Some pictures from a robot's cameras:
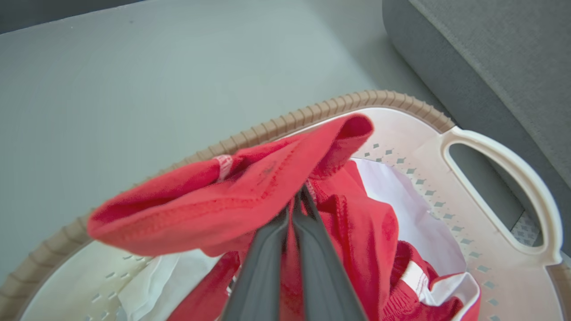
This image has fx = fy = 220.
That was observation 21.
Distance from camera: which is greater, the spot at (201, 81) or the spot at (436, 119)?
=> the spot at (201, 81)
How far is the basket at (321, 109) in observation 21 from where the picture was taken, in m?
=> roughly 0.152 metres
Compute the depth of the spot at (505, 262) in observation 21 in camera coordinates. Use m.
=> roughly 0.157 metres
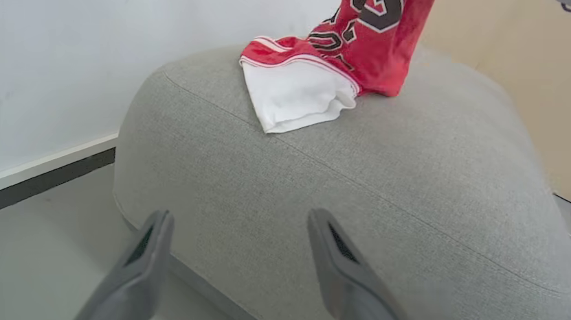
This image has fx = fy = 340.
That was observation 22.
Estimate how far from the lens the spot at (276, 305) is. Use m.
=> roughly 0.383 metres
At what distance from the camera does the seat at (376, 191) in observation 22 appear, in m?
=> roughly 0.337 metres
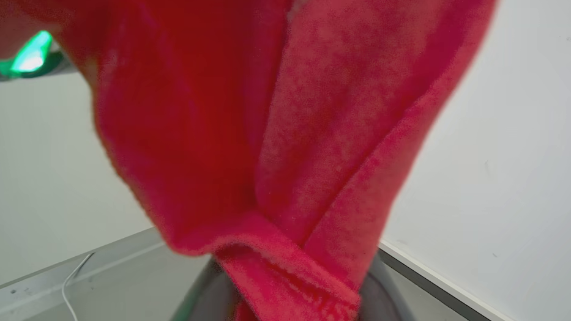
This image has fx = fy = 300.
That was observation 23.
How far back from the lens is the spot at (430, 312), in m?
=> roughly 0.653 metres
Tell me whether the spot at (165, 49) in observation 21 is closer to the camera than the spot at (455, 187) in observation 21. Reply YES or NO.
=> NO
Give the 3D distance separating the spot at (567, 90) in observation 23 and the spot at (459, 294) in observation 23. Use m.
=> roughly 0.473 metres
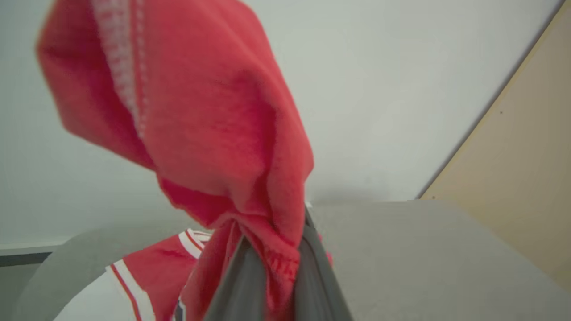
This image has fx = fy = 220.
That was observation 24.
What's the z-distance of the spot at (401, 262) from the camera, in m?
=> roughly 0.335 metres
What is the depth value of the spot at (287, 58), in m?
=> roughly 0.433 metres
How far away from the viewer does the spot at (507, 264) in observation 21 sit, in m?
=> roughly 0.155 metres
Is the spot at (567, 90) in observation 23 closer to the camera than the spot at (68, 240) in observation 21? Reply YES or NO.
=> NO
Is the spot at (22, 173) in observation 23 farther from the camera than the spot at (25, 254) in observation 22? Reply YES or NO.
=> YES
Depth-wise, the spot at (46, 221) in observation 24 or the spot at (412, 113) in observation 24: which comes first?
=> the spot at (46, 221) in observation 24
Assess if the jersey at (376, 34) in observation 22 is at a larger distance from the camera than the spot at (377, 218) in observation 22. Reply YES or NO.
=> YES
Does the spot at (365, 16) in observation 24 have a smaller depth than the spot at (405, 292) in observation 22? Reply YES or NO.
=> NO
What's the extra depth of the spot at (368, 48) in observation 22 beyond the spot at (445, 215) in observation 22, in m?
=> roughly 0.091 metres
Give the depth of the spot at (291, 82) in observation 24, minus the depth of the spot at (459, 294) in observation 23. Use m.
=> -0.186 metres
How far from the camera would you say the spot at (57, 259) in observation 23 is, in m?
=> roughly 0.666 metres
